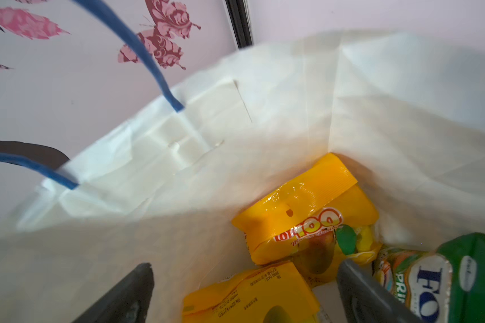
If the green packet at pixel (x=452, y=284) were pushed toward the right edge of the photo, would it get horizontally farther from the yellow-orange packet at pixel (x=310, y=223)?
yes

Which way, leftward or rightward in the camera's view, must the yellow-orange packet at pixel (x=310, y=223) be slid to knock into the green packet at pixel (x=452, y=284)?
rightward

